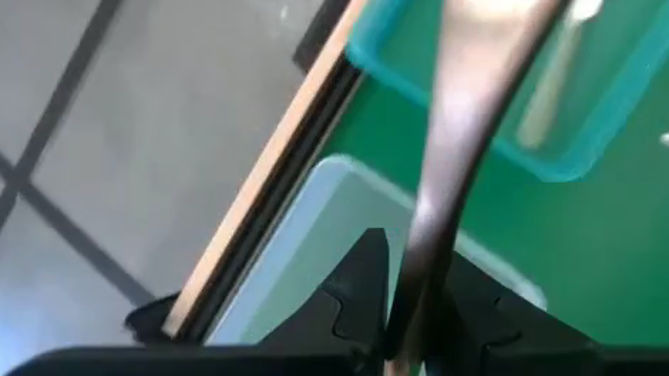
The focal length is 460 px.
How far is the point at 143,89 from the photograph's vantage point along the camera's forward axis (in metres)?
1.51

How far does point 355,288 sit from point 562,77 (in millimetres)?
325

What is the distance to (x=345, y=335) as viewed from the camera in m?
0.06

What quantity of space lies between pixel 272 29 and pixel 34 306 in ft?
4.35

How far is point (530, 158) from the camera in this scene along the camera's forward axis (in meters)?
0.33

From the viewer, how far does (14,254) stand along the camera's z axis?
1.75m

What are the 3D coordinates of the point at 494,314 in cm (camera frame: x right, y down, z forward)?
(2.3, 1.8, 6.6)

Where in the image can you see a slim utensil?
(469, 108)

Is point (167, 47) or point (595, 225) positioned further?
point (167, 47)

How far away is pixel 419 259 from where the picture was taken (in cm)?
7.3

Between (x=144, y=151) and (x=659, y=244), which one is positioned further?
(x=144, y=151)

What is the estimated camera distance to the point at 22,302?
175.2 cm

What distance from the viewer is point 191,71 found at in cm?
144.9

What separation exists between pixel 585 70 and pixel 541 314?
1.081 ft

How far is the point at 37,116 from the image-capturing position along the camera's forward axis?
5.496 feet

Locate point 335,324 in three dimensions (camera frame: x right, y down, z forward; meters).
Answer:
(0.000, 0.019, 0.064)

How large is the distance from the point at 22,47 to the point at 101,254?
0.81 metres

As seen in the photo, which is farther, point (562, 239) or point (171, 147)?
point (171, 147)
